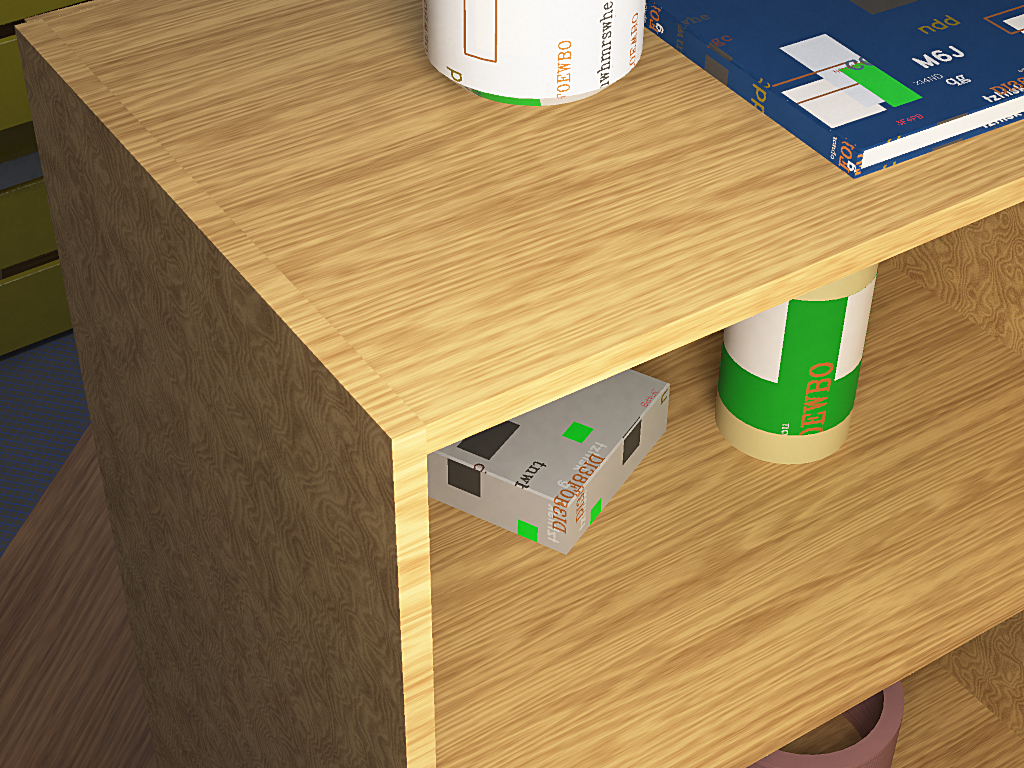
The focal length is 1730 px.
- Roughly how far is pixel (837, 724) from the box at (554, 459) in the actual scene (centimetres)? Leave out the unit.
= 27.1
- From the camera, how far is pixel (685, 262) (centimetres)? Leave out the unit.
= 44.1
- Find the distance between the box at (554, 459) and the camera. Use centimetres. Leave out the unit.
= 63.9
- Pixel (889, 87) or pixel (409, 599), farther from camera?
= pixel (889, 87)
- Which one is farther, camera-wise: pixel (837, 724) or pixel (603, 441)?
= pixel (837, 724)
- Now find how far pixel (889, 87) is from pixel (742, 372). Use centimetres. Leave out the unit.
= 18.7
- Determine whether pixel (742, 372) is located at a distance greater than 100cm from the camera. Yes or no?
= no
